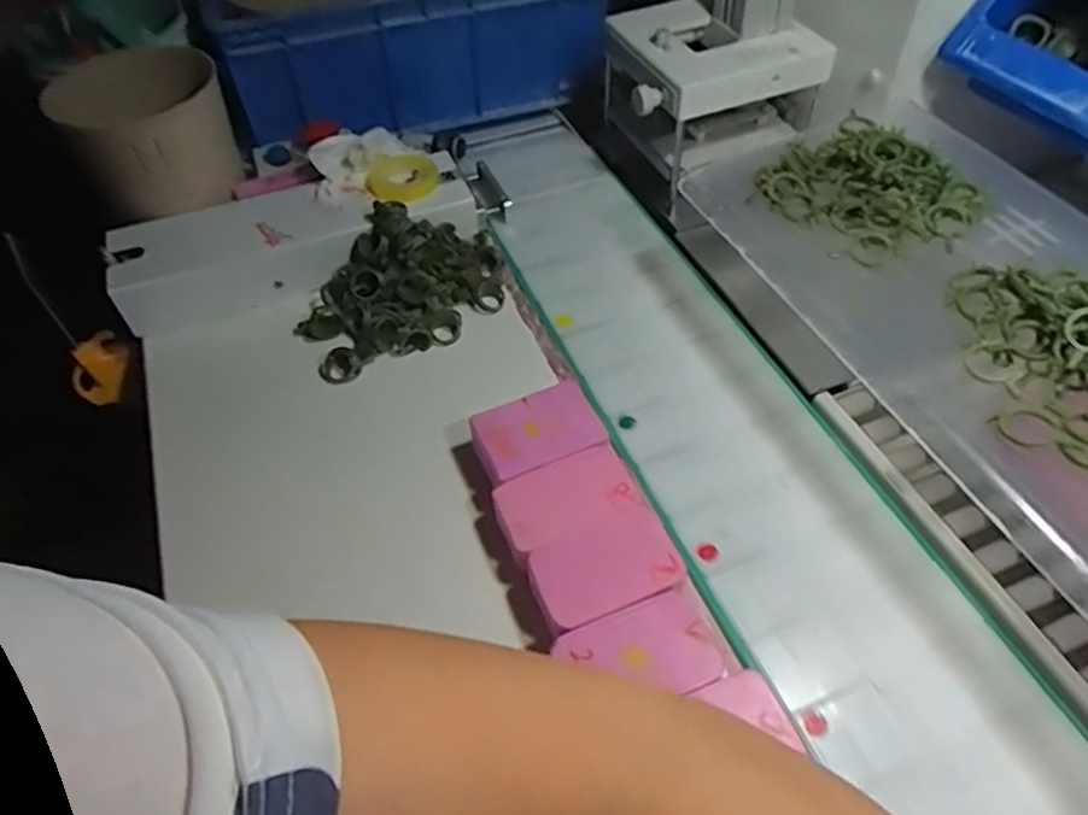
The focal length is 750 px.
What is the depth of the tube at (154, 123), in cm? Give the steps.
Edges: (41, 110), (213, 61)
Physical span ≈ 12.9 cm
Span in pixels = √((213 - 41)² + (110 - 61)²) = 179 px
Distance from the camera = focal length · physical span / span in pixels = 750 · 12.9 / 179 = 54.1 cm
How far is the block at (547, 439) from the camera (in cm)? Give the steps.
Edges: (477, 454), (593, 408)
Physical span ≈ 7.2 cm
Span in pixels = √((593 - 477)² + (454 - 408)²) = 125 px
Distance from the camera = focal length · physical span / span in pixels = 750 · 7.2 / 125 = 43.2 cm
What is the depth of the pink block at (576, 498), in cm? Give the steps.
Edges: (501, 530), (625, 465)
Physical span ≈ 7.6 cm
Span in pixels = √((625 - 501)² + (530 - 465)²) = 140 px
Distance from the camera = focal length · physical span / span in pixels = 750 · 7.6 / 140 = 40.7 cm
